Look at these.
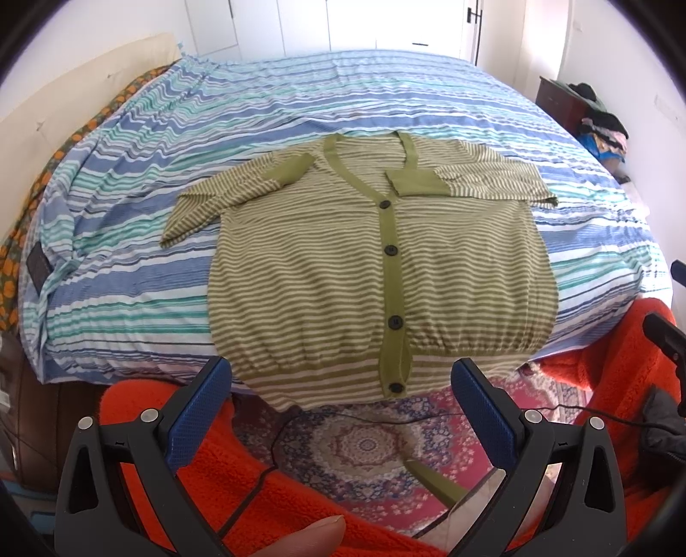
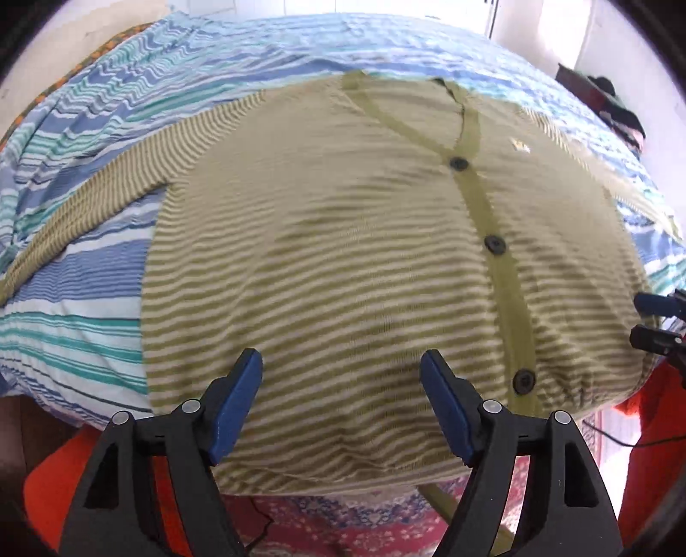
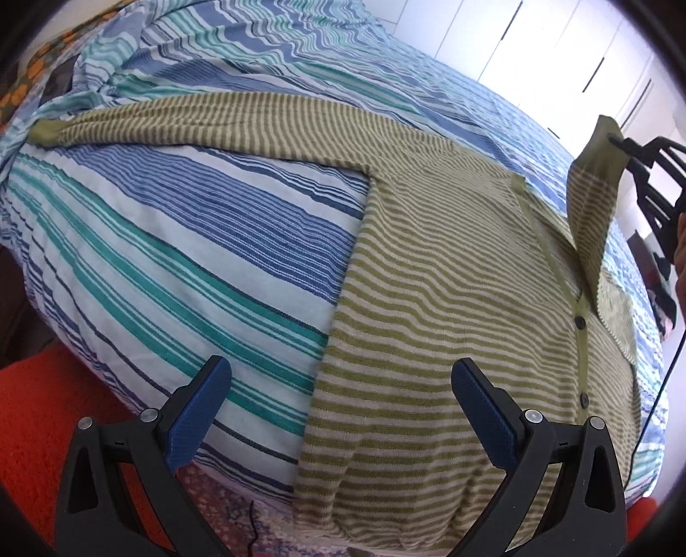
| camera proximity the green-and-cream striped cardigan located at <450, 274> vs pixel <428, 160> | The green-and-cream striped cardigan located at <450, 274> |
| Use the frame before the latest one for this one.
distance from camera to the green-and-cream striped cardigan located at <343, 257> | 14.4cm |
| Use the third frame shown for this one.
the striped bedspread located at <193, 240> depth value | 12.3cm |
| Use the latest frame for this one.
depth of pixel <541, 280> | 19.4cm |
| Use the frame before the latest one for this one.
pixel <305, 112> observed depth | 24.0cm |
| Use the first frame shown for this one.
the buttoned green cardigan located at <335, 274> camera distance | 28.1cm |
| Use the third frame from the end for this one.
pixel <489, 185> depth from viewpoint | 36.0cm |
